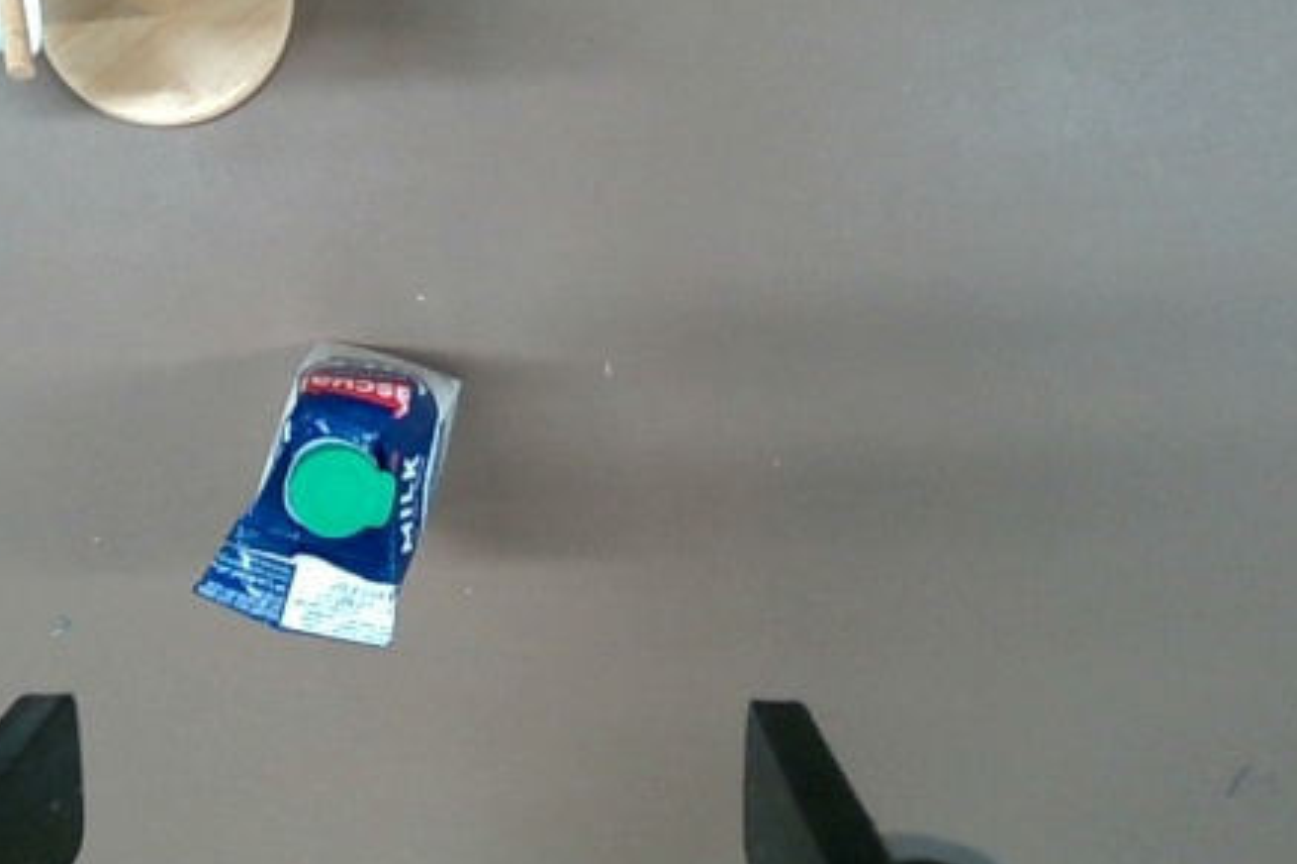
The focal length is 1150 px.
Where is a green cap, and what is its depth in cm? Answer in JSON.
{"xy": [339, 494], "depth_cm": 38.6}
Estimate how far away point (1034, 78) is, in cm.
56.4
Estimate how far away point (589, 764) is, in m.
0.606
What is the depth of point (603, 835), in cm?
61.1
